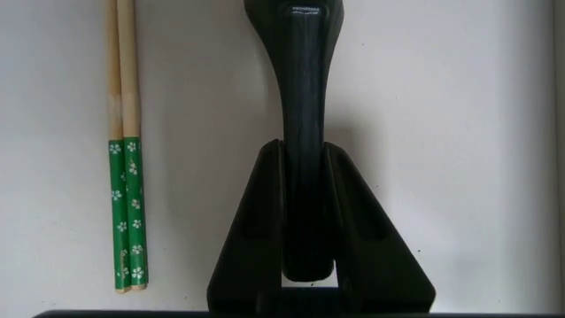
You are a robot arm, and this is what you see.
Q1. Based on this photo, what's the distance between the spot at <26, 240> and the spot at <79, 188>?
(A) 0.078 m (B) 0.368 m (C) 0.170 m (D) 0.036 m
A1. D

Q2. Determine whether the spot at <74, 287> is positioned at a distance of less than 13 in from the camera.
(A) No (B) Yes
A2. B

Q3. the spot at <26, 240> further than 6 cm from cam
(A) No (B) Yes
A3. B

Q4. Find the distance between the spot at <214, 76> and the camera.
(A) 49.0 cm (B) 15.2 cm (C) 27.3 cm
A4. B

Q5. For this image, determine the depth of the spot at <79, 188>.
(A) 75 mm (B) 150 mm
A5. B

